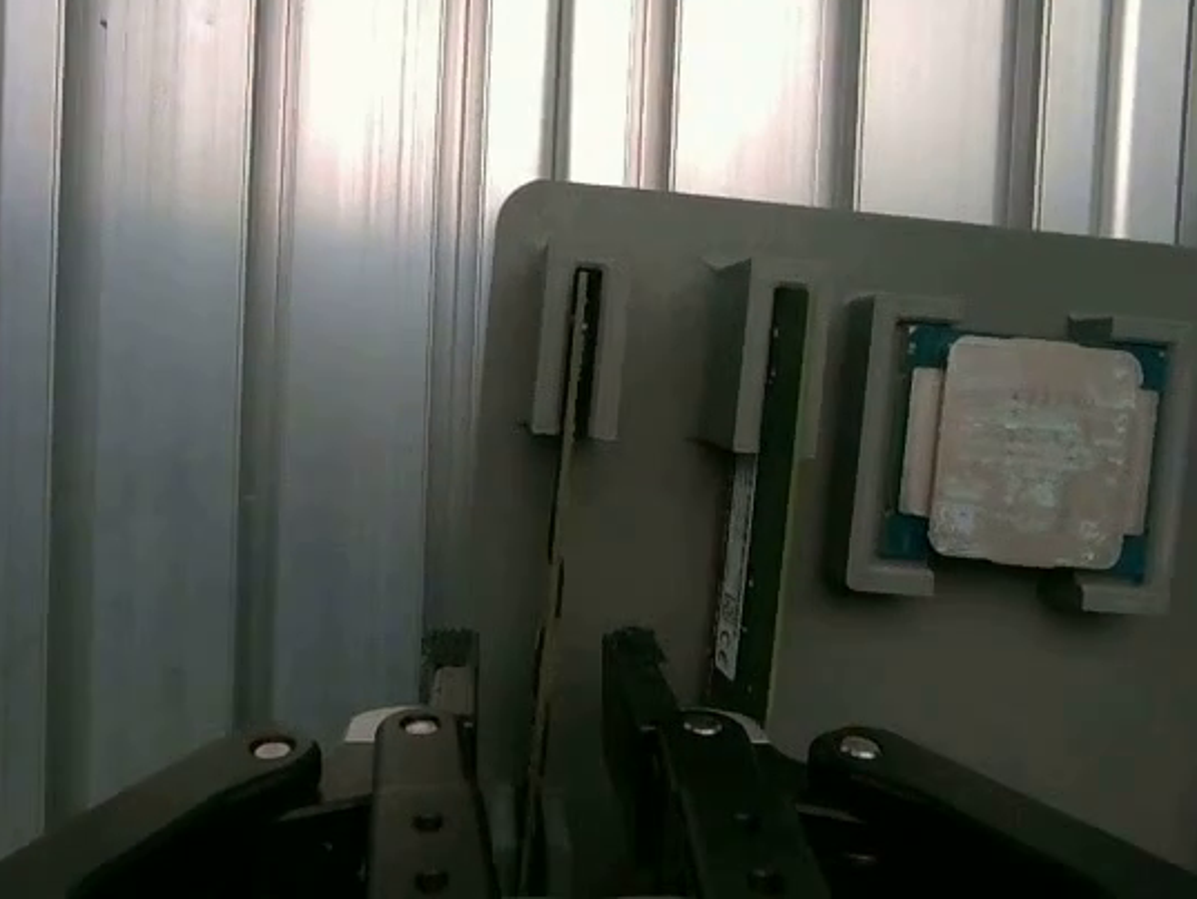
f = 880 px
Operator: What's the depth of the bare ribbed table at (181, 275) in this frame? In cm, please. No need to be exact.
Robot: 18 cm
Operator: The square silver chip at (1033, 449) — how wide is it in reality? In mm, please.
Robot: 48 mm
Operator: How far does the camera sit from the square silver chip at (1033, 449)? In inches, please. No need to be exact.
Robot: 6 in
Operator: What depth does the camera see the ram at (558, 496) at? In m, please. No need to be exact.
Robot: 0.16 m
